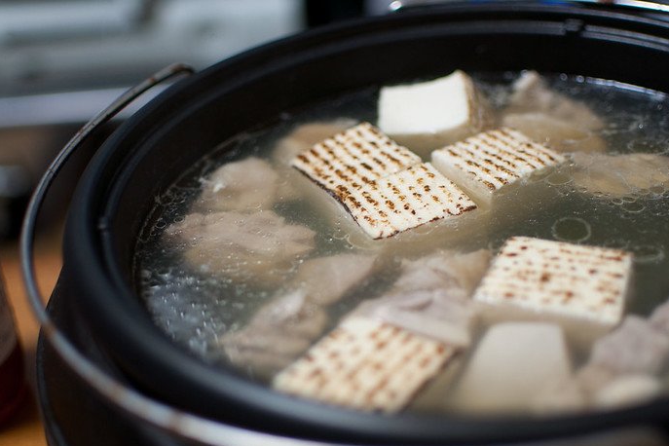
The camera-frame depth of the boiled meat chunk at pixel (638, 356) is 402 mm.
